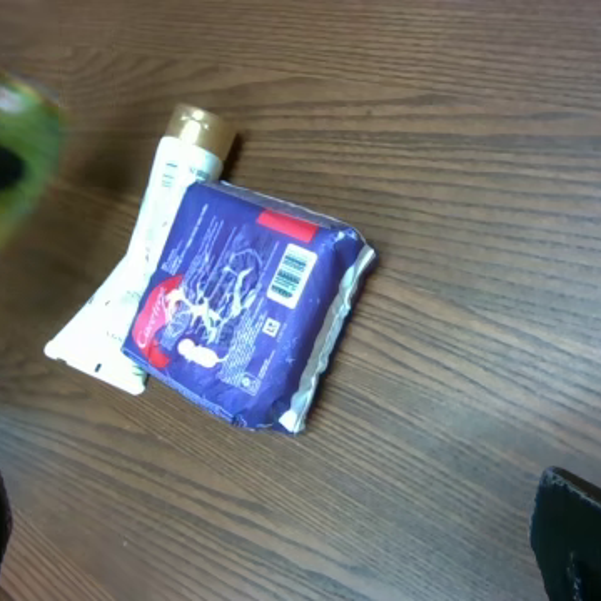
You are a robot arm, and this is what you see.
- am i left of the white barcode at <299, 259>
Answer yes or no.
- yes
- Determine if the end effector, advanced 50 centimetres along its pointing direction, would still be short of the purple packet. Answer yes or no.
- no
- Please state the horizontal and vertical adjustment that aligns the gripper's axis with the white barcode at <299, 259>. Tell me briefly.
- You'd move 1.7 centimetres to the right and 3.4 centimetres down.
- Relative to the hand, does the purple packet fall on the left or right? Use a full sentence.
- Relative to the gripper, the purple packet is on the left.
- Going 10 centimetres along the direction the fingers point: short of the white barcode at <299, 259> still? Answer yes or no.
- yes
